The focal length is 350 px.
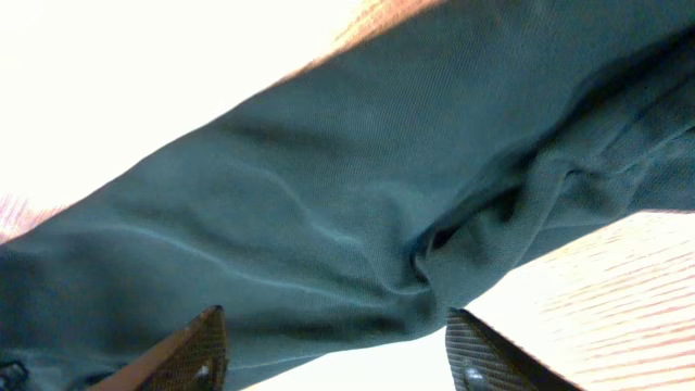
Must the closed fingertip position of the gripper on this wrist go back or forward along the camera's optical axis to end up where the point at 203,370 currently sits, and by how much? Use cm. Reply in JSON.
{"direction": "back", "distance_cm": 1.7}

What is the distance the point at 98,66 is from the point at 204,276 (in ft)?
0.44

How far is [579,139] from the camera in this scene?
12.7cm

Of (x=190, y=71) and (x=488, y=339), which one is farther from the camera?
(x=190, y=71)

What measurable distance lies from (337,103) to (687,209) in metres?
0.14

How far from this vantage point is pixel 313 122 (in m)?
0.15

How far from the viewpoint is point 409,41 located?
131mm

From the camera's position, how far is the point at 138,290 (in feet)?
0.83

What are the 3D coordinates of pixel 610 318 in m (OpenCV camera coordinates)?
(0.124, 0.058, 0.162)

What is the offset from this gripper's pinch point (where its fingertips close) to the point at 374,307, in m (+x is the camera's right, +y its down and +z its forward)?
(0.017, 0.028, 0.101)

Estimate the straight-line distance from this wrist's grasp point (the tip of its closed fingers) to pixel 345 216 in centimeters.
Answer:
7.3

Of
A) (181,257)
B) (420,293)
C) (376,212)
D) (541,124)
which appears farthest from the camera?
(181,257)

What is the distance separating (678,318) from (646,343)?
18 mm

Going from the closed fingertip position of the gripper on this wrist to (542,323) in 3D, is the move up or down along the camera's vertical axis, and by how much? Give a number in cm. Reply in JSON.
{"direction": "down", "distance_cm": 2.9}

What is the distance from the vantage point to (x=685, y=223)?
0.14 meters

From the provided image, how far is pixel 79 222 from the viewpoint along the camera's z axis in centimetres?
22.9

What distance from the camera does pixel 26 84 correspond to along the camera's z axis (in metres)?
0.20

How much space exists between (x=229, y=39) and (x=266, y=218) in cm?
8.7

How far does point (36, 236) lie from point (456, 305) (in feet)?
0.93

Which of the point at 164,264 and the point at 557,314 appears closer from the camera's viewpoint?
the point at 557,314

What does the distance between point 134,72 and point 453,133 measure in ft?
0.53

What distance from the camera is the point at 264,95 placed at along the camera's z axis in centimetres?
15.7

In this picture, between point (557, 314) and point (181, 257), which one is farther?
point (181, 257)

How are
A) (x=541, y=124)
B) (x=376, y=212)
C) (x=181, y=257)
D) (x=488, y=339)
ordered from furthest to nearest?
(x=181, y=257)
(x=376, y=212)
(x=541, y=124)
(x=488, y=339)

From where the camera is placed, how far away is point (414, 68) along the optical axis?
13.3 centimetres

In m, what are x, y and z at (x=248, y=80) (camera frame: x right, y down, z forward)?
(-0.044, -0.052, 0.163)

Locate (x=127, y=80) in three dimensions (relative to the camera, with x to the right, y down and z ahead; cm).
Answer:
(-11.3, -5.9, 18.2)
